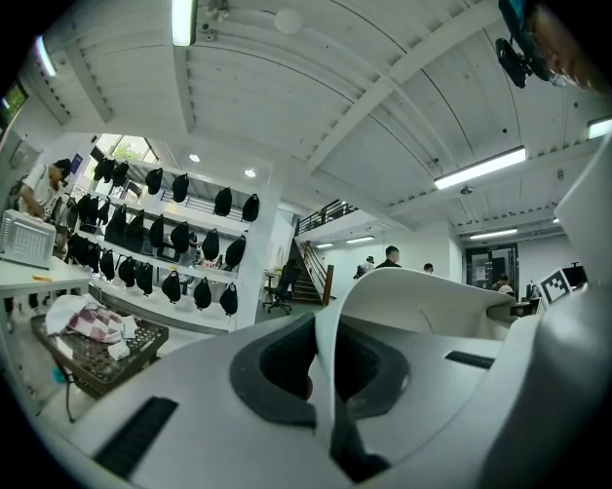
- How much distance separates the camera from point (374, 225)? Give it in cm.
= 401.8
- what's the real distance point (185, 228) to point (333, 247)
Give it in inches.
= 219.2
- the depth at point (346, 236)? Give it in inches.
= 199.6
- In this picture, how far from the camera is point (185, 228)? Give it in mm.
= 1016
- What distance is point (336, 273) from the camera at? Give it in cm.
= 573.6
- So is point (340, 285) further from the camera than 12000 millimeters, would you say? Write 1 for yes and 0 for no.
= 0
